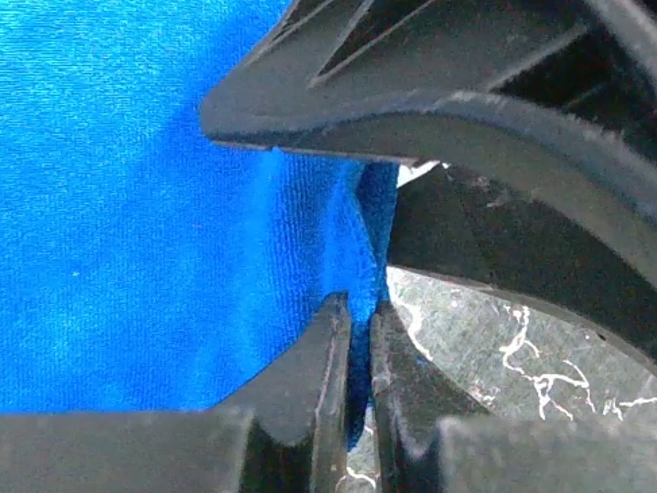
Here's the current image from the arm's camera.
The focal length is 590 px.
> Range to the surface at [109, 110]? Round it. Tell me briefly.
Estimated at 17 cm.
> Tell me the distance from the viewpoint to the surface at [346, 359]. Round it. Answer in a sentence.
The camera is 11 cm from the surface at [346, 359].
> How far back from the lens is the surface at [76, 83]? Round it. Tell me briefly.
Close to 17 cm.
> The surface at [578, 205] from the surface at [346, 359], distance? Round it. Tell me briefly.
Straight line: 5 cm.
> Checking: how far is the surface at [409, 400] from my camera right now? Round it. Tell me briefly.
Estimated at 8 cm.
